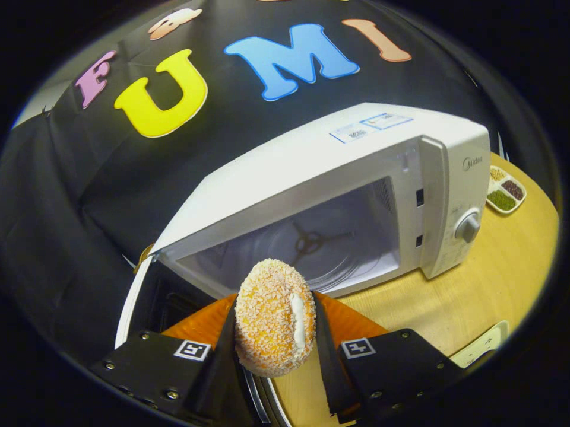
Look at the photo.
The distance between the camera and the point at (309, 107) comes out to 45.1 cm.
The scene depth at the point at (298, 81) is 40.9 cm.
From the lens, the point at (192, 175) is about 54.0 cm away.
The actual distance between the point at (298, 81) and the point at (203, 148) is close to 35.6 cm.
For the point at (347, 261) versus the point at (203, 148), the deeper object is the point at (203, 148).
